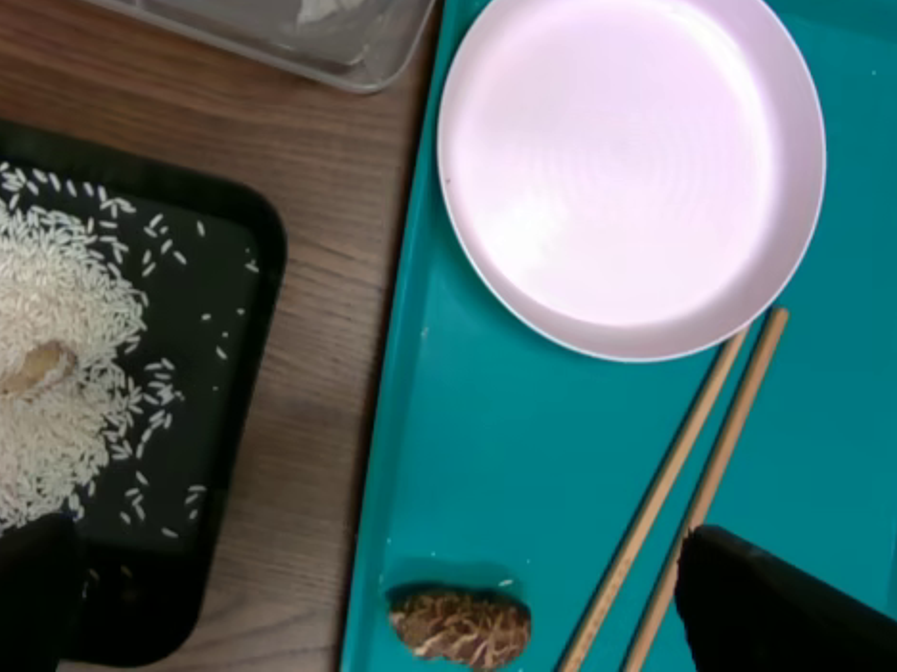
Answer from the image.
Operator: to point at the black tray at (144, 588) how must the gripper move in left right and up down
[A] right: 101 millimeters; down: 144 millimeters
[B] left: 101 millimeters; down: 144 millimeters
[C] right: 101 millimeters; up: 144 millimeters
[D] left: 101 millimeters; up: 144 millimeters
Robot: [B]
Operator: what in-plane offset gets the end effector aligned with the white bowl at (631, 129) in the wrist cam view
[A] right: 117 millimeters; up: 28 millimeters
[B] left: 117 millimeters; down: 28 millimeters
[C] right: 117 millimeters; down: 28 millimeters
[D] left: 117 millimeters; up: 28 millimeters
Robot: [A]
Operator: Sideways, where's the small brown scrap at (464, 627) compared to the fingertips?
[A] left: 35 millimeters
[B] right: 35 millimeters
Robot: [B]
Operator: Distance from the jaw tips to the black tray along the approach axis?
[A] 373 millimeters
[B] 118 millimeters
[C] 66 millimeters
[D] 210 millimeters
Robot: [B]
Operator: Up or down in my own frame, to aim at the small brown scrap at (464, 627)?
[A] down
[B] up
Robot: [A]
